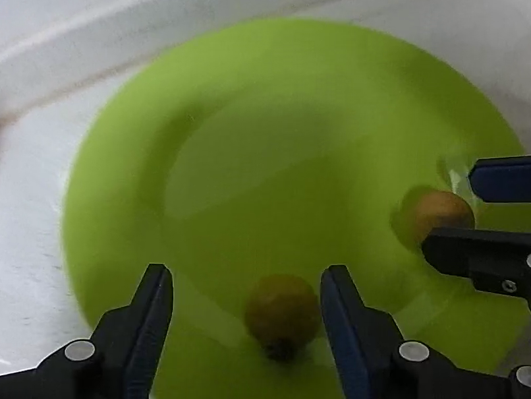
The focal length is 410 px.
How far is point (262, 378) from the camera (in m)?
0.131
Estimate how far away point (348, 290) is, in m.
0.104
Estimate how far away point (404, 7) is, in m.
0.276
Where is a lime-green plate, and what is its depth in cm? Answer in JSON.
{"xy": [271, 145], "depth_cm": 20.0}
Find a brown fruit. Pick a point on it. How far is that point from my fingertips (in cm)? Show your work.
Where the fingertips would meet: pixel (245, 278), depth ≈ 13.1 cm
Brown fruit: pixel (282, 312), depth ≈ 13.0 cm
Forward = object depth - fingertip depth = 13.0 - 13.1 = -0.1 cm
Right of the fingertips ≈ 1.2 cm
Down from the fingertips ≈ 1.2 cm
Straight-line distance = √(forward² + right² + down²) = √((-0.1)² + 1.2² + 1.2²) = 1.7 cm
